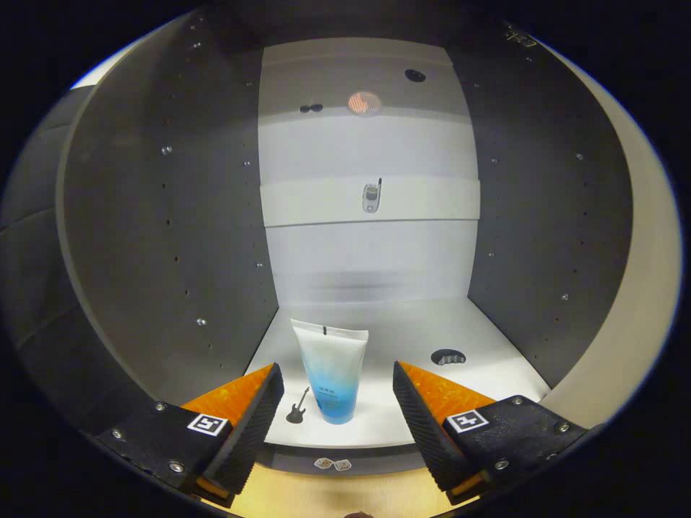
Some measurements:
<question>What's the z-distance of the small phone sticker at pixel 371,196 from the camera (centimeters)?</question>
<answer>About 33.1 centimeters.</answer>
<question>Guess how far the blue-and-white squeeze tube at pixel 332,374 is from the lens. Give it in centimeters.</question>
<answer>About 13.0 centimeters.</answer>
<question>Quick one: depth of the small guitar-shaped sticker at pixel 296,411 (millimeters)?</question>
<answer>About 177 millimeters.</answer>
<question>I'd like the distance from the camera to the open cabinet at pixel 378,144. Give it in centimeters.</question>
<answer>About 30.9 centimeters.</answer>
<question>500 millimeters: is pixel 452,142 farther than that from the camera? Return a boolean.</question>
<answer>False</answer>
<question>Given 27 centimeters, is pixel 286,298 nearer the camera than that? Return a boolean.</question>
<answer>False</answer>
